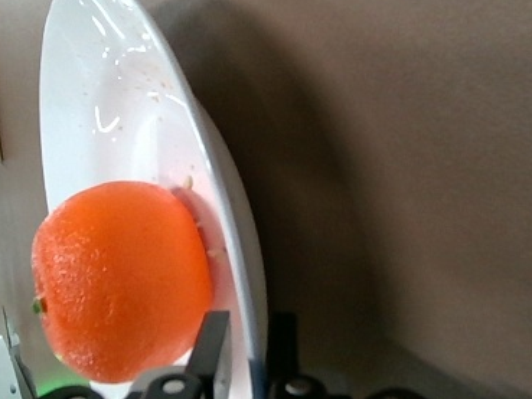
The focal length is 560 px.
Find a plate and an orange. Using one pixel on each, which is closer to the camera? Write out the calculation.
Plate: pixel (121, 117), depth ≈ 25.3 cm
Orange: pixel (118, 258), depth ≈ 18.1 cm
Comparison: 18.1 < 25.3
Answer: orange
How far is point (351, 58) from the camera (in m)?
0.15
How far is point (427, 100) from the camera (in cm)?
13.0
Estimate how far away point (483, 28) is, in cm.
11.5
